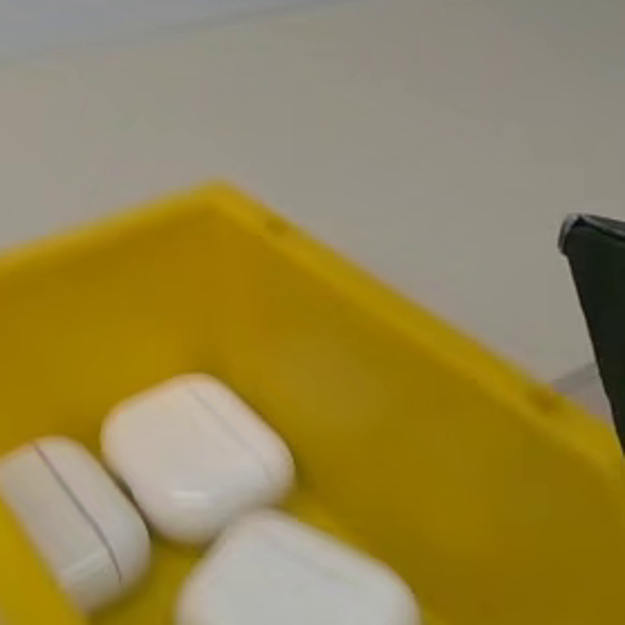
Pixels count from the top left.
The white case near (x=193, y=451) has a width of 4 centimetres.
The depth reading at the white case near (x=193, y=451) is 24 centimetres.
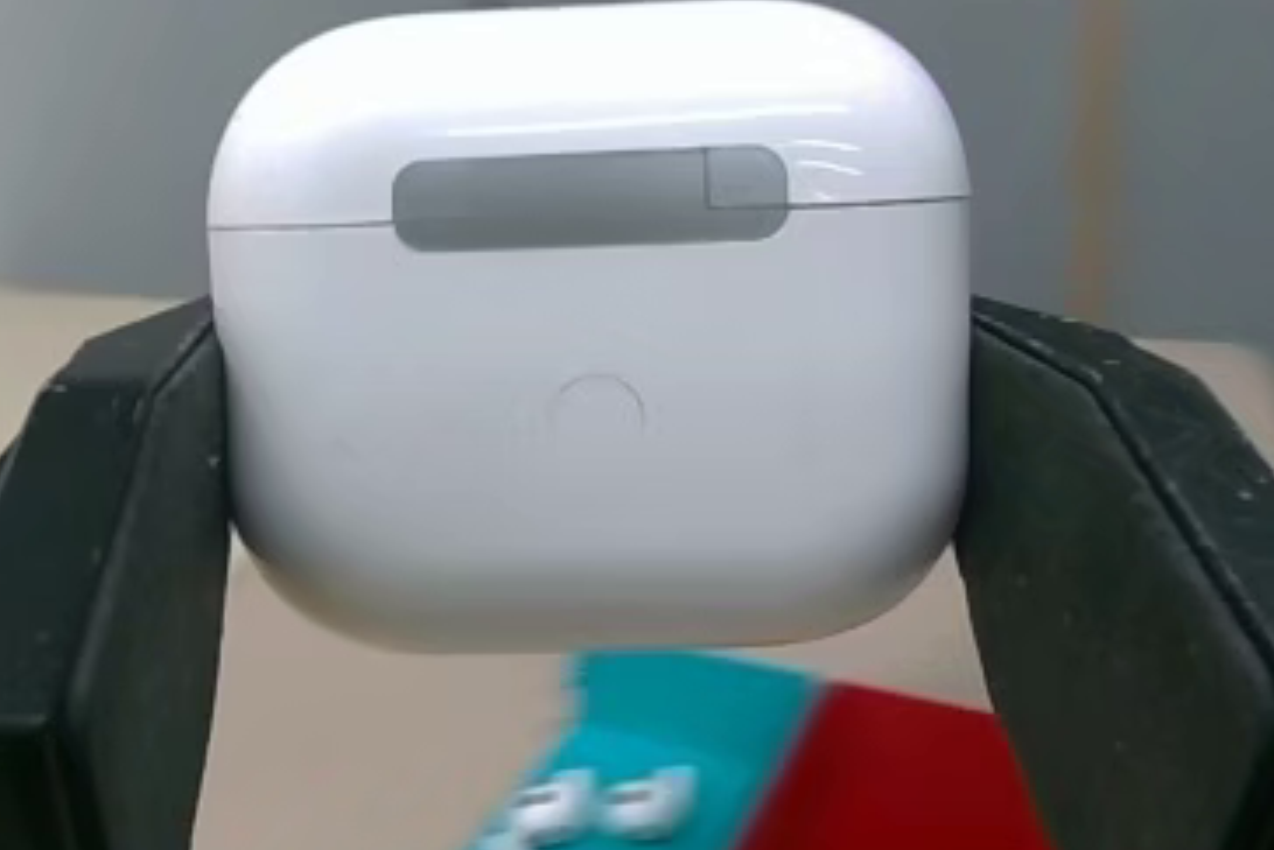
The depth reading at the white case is 9 centimetres.
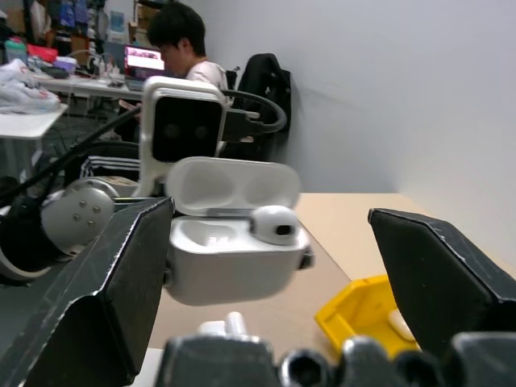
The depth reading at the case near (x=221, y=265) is 13 centimetres.
